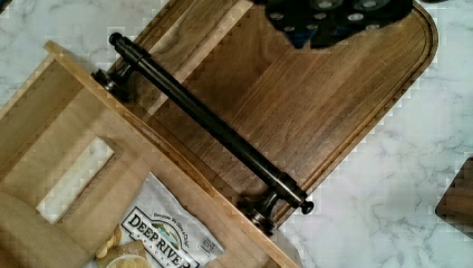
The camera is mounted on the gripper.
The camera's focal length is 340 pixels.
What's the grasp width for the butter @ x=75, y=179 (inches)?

Around 1.2 in, I'd say.

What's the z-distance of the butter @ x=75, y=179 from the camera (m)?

Approximately 0.420 m.

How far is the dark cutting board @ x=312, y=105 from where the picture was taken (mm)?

I'd estimate 437 mm.

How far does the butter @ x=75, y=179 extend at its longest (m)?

Somewhere around 0.120 m.

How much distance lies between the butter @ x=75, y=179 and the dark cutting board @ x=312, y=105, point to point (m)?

My estimate is 0.307 m.

